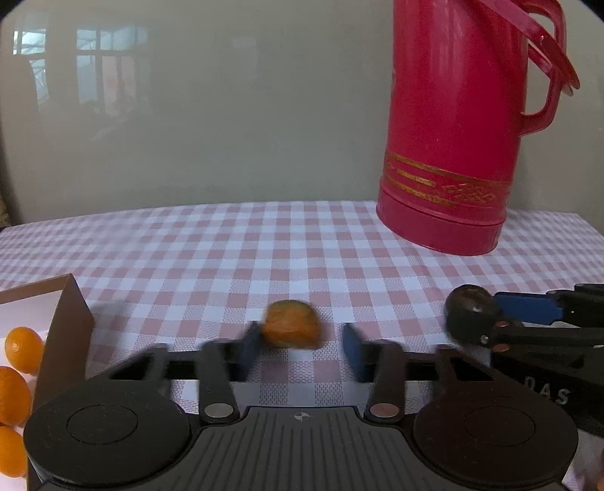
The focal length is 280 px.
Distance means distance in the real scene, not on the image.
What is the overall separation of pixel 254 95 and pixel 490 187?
0.28 metres

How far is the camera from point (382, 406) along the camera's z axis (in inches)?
2.48

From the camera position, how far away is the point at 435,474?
0.125 ft

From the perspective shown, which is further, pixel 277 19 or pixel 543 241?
pixel 543 241

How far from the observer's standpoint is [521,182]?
1.129 ft

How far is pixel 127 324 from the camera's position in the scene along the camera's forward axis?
6.74 inches

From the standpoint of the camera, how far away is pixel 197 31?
0.786 ft

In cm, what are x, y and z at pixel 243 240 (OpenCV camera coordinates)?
(-5.5, -1.9, 26.2)

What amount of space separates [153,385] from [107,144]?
1.310 ft

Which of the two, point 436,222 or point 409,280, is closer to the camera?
point 409,280

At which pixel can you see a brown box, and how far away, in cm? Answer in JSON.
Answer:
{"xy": [64, 332], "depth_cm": 12.0}

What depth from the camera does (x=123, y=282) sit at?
20.9cm

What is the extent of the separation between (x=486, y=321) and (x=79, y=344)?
0.823ft

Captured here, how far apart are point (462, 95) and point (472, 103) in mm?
11

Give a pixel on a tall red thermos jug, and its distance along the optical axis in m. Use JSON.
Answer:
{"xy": [459, 125], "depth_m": 0.189}

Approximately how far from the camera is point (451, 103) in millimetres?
183

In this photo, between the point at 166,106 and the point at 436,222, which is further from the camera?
the point at 166,106

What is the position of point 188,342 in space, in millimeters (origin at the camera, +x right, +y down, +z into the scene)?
(-72, 51, 164)

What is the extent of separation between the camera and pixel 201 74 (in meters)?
0.27
